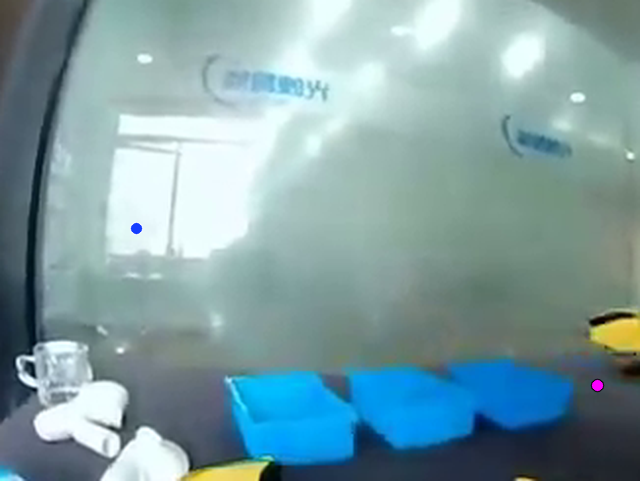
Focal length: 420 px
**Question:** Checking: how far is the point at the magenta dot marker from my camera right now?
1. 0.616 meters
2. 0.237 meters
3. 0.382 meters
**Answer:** 1. 0.616 meters

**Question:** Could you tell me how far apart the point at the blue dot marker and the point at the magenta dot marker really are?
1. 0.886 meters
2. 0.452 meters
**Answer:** 1. 0.886 meters

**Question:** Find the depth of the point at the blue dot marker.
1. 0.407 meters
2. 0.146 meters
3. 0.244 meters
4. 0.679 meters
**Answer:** 4. 0.679 meters

